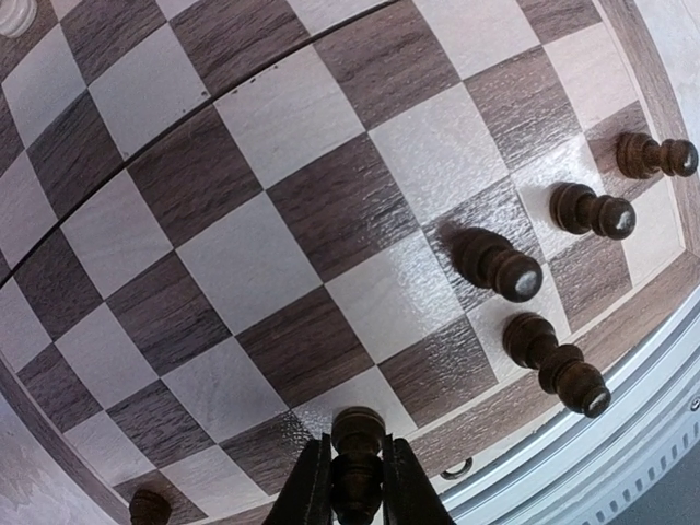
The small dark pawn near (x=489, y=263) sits 61 millimetres from the gripper's fingertips.
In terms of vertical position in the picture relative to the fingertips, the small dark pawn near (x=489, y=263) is further up.
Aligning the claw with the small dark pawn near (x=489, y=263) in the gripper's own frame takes 34 millimetres right and 46 millimetres up.
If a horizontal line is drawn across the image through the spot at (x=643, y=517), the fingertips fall above it.
